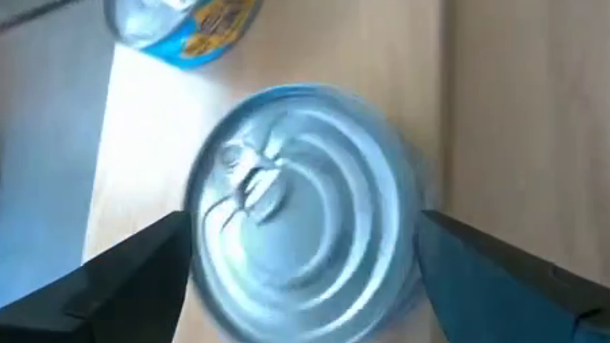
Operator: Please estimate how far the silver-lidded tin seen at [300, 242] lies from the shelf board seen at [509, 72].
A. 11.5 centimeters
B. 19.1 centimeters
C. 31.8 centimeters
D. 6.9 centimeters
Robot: A.
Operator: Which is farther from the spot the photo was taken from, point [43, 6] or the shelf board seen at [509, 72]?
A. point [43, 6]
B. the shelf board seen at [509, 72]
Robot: A.
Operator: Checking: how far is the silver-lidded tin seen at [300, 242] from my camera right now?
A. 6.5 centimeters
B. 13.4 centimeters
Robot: B.
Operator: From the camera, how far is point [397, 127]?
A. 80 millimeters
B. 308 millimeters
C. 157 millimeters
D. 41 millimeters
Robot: C.
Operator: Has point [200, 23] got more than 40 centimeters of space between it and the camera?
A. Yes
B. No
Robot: B.
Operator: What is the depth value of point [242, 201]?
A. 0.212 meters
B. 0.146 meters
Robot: B.
